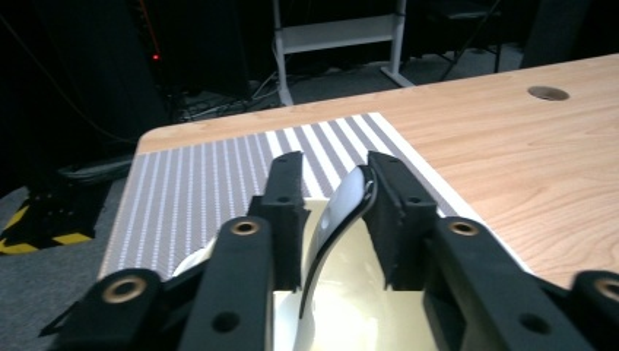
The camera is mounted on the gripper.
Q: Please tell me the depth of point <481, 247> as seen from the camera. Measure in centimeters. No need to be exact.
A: 7 cm
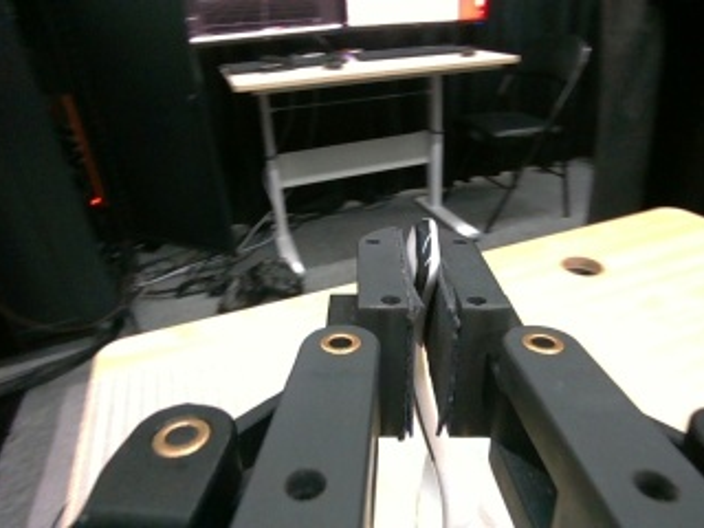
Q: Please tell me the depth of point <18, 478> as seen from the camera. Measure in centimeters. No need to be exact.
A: 119 cm
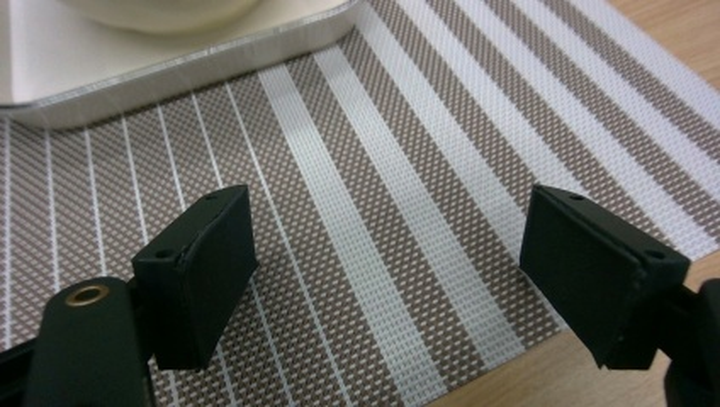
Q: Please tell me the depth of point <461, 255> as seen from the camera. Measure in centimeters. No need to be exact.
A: 11 cm
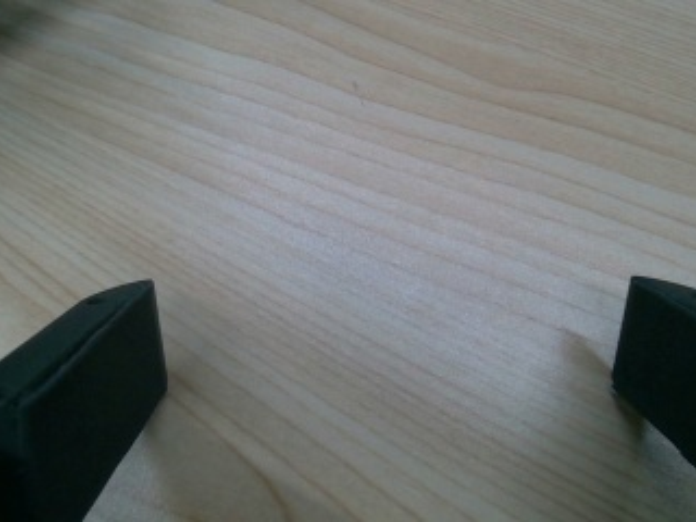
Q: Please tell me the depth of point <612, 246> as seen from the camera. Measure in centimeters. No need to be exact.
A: 13 cm
